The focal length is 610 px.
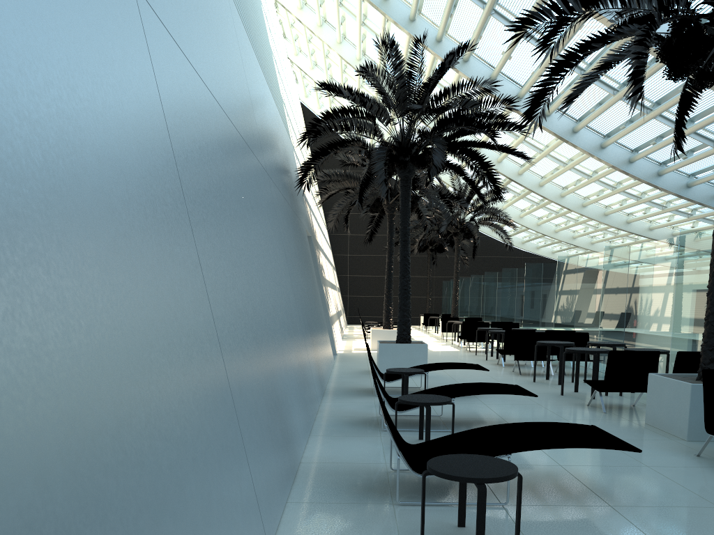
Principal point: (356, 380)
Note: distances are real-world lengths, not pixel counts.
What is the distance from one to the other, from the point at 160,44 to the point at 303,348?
4854 millimetres

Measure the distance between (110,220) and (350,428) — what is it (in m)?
5.23

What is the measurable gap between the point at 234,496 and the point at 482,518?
4.62ft

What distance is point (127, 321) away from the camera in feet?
7.19

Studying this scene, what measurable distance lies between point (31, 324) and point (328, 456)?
451 centimetres

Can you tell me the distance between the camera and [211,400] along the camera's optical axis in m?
3.09

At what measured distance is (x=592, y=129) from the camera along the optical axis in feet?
59.3

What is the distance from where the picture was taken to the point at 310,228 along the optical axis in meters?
16.8

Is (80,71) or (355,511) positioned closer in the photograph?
(80,71)

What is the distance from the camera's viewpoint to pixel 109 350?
1.99m

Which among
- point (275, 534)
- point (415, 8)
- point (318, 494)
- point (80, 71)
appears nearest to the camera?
point (80, 71)

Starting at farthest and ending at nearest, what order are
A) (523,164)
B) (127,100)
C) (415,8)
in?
(523,164) > (415,8) > (127,100)

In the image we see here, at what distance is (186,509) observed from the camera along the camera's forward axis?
2393 mm

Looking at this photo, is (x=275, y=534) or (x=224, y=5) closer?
(x=275, y=534)

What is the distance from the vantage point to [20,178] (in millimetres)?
1648

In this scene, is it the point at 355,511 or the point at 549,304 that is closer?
the point at 355,511

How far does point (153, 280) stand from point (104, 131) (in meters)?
0.60

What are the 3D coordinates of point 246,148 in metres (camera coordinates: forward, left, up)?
(6.57, 1.20, 2.52)

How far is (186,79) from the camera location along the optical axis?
415 centimetres

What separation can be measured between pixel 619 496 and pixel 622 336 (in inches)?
329

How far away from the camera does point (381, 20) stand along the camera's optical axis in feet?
62.2

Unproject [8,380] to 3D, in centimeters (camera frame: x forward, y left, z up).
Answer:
(140, 80, 0)

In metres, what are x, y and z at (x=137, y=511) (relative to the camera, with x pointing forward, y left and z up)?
(1.94, 0.70, -0.42)
